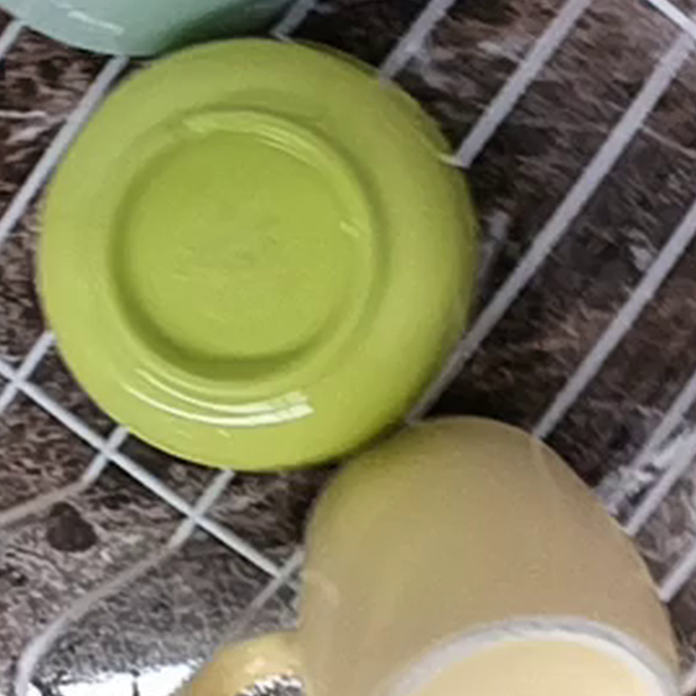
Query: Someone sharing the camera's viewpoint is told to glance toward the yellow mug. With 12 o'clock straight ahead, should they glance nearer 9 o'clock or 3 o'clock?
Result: 3 o'clock
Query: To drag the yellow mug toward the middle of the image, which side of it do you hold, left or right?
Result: left
